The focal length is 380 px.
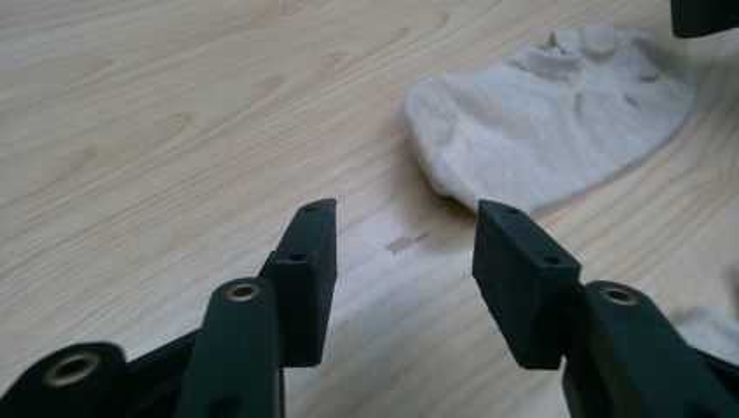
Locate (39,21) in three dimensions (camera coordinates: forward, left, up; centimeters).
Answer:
(21.5, 18.9, 10.7)

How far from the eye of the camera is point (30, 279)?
0.128 meters

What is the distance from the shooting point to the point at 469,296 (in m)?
0.131

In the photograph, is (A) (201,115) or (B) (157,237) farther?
(A) (201,115)

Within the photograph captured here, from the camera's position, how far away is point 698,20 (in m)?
0.169

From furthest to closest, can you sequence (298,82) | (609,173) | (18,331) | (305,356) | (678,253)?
1. (298,82)
2. (609,173)
3. (678,253)
4. (18,331)
5. (305,356)

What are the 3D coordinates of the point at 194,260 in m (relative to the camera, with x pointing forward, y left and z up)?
(0.135, 0.063, -0.018)

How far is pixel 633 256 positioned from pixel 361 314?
0.106m

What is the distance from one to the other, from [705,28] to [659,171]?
6.7cm

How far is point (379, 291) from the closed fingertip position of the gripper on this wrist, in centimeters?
2.8

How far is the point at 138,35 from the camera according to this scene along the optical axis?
0.696ft

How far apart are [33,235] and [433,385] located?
151 millimetres

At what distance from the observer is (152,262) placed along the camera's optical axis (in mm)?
134

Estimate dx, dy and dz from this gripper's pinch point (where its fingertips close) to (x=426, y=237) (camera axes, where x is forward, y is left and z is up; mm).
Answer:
(31, -12, -3)

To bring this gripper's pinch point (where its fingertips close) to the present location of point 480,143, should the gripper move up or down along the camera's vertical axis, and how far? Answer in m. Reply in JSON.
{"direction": "up", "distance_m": 0.038}

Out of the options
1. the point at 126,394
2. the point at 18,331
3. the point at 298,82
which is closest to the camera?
the point at 126,394

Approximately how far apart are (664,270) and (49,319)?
215 mm

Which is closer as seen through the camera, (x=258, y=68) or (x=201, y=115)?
(x=201, y=115)

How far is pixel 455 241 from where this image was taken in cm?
14.4

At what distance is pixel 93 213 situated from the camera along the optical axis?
0.473 feet

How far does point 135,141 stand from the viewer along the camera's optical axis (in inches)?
6.55

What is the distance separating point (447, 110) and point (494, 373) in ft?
0.358

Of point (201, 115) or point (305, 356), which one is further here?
point (201, 115)

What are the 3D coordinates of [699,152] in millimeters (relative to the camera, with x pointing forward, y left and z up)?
(177, -155, 27)

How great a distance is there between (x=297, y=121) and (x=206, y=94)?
49 mm

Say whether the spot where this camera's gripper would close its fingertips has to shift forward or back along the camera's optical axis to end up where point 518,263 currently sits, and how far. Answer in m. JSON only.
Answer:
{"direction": "back", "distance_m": 0.036}

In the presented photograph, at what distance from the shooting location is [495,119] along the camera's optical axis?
0.596 ft
